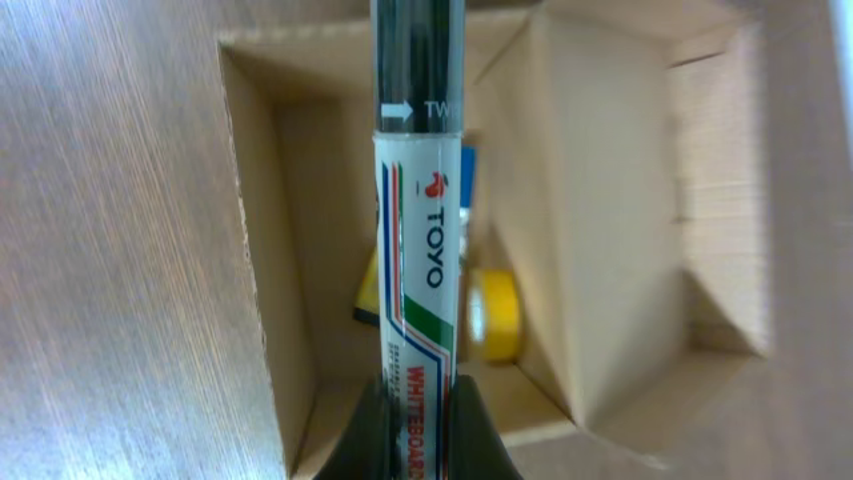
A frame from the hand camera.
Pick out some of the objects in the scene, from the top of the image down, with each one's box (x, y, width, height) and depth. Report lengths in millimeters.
open cardboard box: [220, 0, 550, 477]; 231 mm
yellow tape roll: [468, 271, 53, 90]; 253 mm

